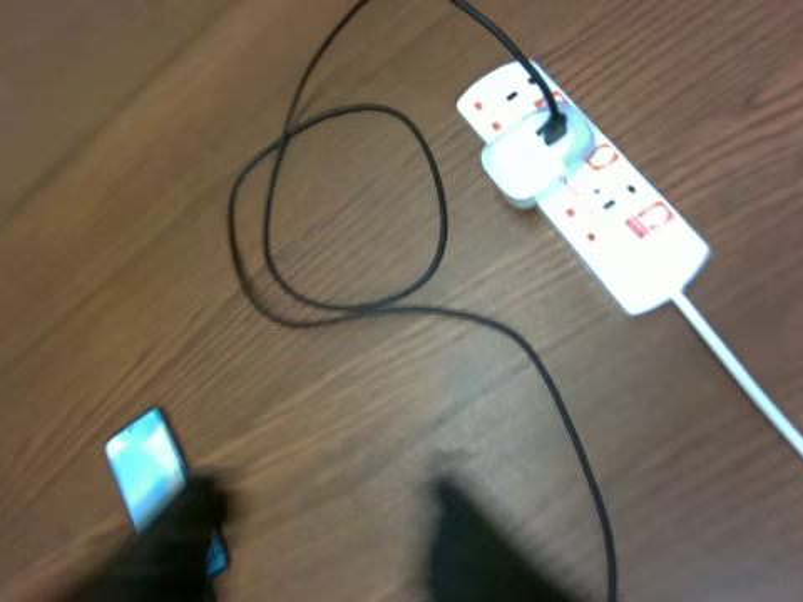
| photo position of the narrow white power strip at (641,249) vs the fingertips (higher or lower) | higher |
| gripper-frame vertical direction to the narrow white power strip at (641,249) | down |
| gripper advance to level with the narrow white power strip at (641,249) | 26 cm |
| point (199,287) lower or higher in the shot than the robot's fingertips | higher |
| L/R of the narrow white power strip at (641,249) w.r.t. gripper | right |
